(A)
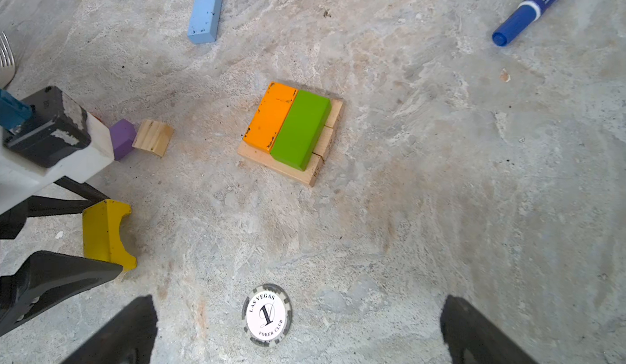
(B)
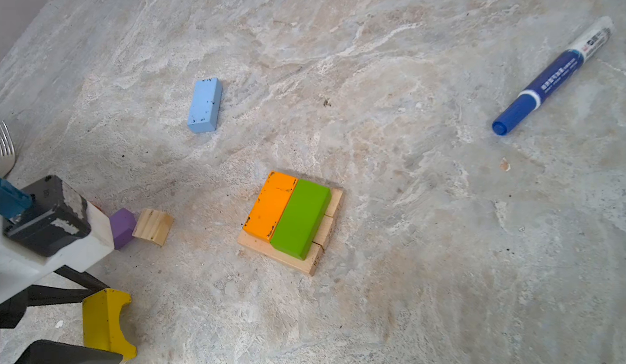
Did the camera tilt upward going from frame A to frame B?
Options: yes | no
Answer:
yes
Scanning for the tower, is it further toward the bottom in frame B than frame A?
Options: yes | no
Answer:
yes
